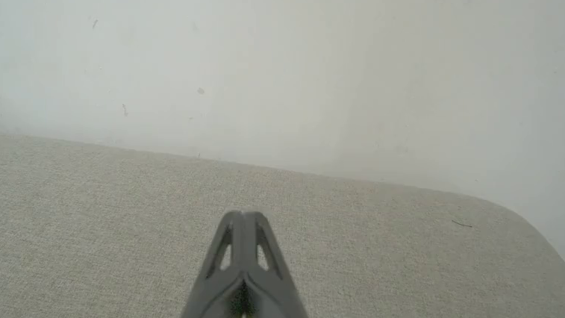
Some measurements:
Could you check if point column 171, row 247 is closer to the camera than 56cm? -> Yes.
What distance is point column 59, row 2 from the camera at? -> Looks like 48.2cm.
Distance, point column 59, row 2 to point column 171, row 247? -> Approximately 40.6cm.
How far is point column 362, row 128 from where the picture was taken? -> Maybe 54.8cm.
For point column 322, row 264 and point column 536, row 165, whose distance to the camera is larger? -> It would be point column 536, row 165.
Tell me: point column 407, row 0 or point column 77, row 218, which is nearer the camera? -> Point column 77, row 218 is closer.
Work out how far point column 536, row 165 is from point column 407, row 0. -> The distance is about 30.8cm.
